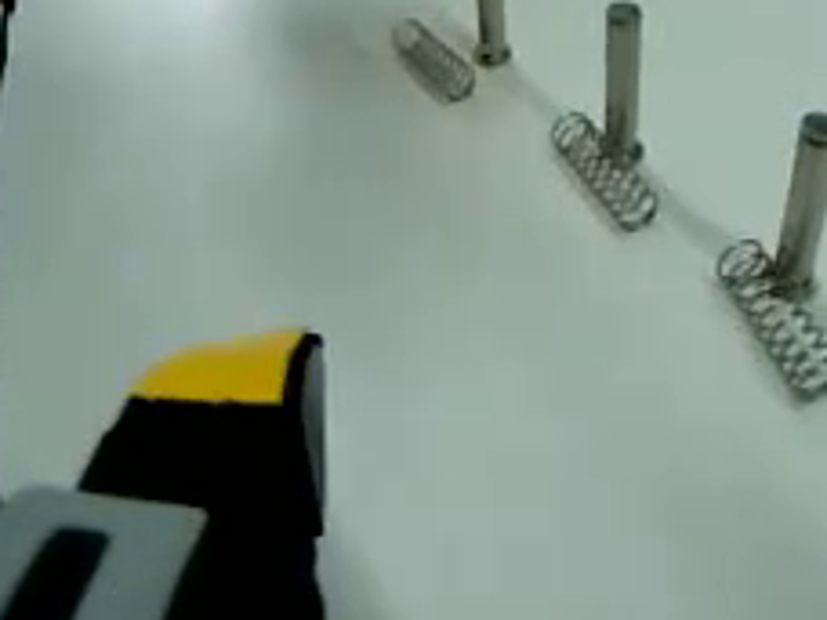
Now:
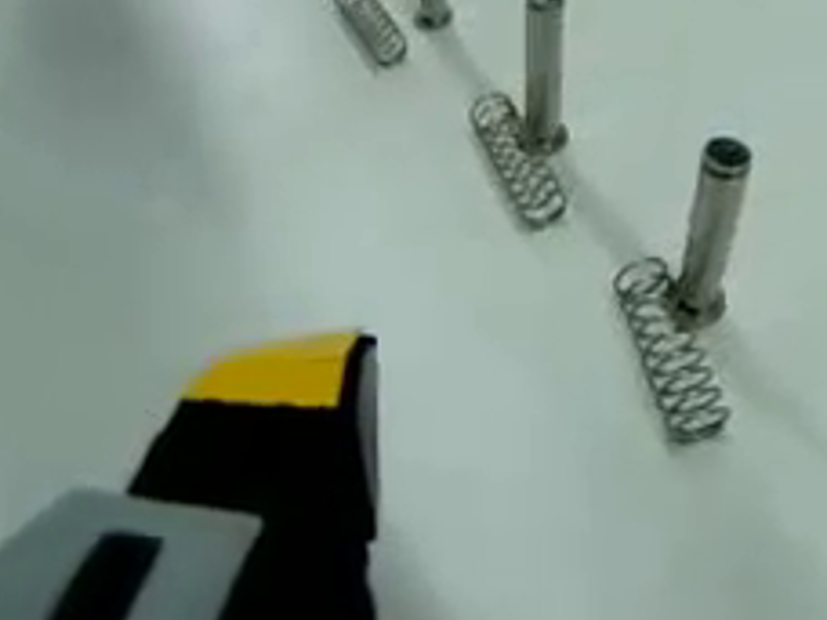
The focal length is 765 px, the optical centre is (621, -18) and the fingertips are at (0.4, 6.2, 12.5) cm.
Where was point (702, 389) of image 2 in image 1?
[818, 347]
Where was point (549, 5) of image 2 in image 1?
[629, 20]
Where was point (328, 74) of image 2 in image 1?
[399, 111]
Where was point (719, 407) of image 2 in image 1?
out of view
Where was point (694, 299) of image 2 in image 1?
[791, 277]
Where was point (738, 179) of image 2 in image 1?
out of view
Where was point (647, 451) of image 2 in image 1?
[763, 414]
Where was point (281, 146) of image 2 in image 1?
[362, 179]
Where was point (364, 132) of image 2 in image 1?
[444, 159]
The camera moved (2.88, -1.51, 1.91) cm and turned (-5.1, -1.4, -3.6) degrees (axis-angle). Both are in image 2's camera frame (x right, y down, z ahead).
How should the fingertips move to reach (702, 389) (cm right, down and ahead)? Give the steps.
Same point in image 1: (818, 347)
Lens distortion: large, but it mostly cancels out here
Without the rotation = (818, 347) rotated by (5.1, 1.4, 3.6) degrees = (810, 280)
Parallax in y = 280 − 389 = -109 px
Pixels from centre = 280 − (-18) = 298 px
Depth = (focal length × move down − pixels from centre × move ahead) ÷ parallax = (765 × (-1.51) − 298 × 1.91) ÷ (-109) = (-1155.15 − 569.18) ÷ (-109) = -1724.33 ÷ (-109) = 15.8 cm
Right of the camera ≈ 1.9 cm
Down from the camera ≈ 9.4 cm
Offset = (right, down, depth) − fingertips = (1.9, 9.4, 15.8) − (0.4, 6.2, 12.5) = (1.5, 3.2, 3.3) cm
Between the fingers? no
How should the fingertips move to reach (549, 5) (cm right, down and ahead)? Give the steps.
Same point in image 1: (629, 20)
Lens distortion: small
Without the rotation = (629, 20) rotated by (5.1, 1.4, 3.6) degrees = (647, -47)
Parallax in x = 647 − 549 = 98 px
Pixels from centre = 647 − 621 = 26 px
Depth = (focal length × move right − pixels from centre × move ahead) ÷ parallax = (765 × 2.88 − 26 × 1.91) ÷ 98 = (2203.2 − 49.66) ÷ 98 = 2153.54 ÷ 98 = 22.0 cm
Right of the camera = (x − centre x) × depth ÷ focal length = (549 − 621) × 22.0 ÷ 765 = -2.1 cm
Down from the camera = (y − centre y) × depth ÷ focal length = (5 − (-18)) × 22.0 ÷ 765 = 0.7 cm
Offset = (right, down, depth) − fingertips = (-2.1, 0.7, 22.0) − (0.4, 6.2, 12.5) = (-2.5, -5.5, 9.5) cm
Between the fingers? no
